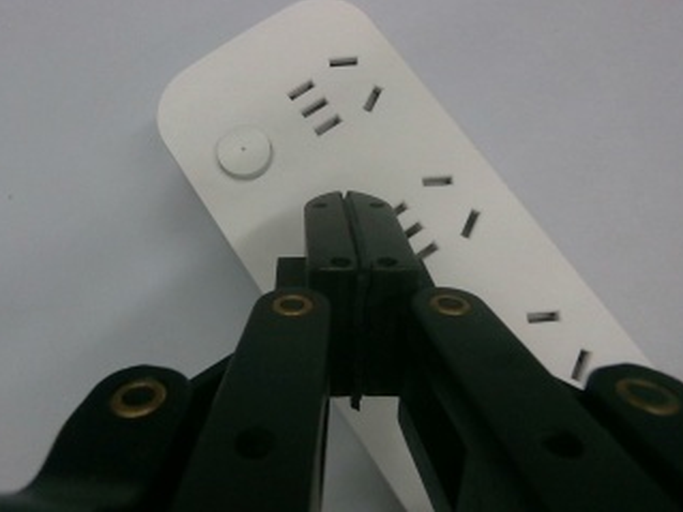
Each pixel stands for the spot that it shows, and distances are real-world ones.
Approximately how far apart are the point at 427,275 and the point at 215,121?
0.07 metres

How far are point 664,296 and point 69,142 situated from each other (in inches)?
7.85

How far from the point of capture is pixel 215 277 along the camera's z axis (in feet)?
0.48

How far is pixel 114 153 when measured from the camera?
0.15 meters

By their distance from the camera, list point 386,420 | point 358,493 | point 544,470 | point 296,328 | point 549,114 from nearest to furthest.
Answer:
point 544,470 < point 296,328 < point 386,420 < point 358,493 < point 549,114

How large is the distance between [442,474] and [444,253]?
59 millimetres

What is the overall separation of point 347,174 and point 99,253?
3.37 inches

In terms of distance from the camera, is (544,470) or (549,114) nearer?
(544,470)

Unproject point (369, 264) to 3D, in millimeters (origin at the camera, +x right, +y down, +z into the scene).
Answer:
(5, 1, 81)

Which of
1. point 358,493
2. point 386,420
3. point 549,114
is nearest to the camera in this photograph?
point 386,420

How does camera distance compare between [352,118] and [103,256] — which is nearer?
[352,118]

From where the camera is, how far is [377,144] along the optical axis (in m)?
0.12

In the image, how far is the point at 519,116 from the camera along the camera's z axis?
0.16m

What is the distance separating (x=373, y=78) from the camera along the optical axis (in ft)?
0.42

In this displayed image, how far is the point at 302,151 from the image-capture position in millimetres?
122

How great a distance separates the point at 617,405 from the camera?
6.1 centimetres

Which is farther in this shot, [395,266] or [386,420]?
[386,420]

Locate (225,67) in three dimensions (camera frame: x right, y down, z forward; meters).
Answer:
(-0.032, -0.052, 0.126)

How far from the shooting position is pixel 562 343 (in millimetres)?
114

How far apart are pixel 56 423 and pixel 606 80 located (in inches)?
8.31

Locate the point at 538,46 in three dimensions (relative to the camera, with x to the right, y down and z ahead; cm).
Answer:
(6.9, -7.4, 16.7)

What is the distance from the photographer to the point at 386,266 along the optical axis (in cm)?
8.2

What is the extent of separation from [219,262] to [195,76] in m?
0.06
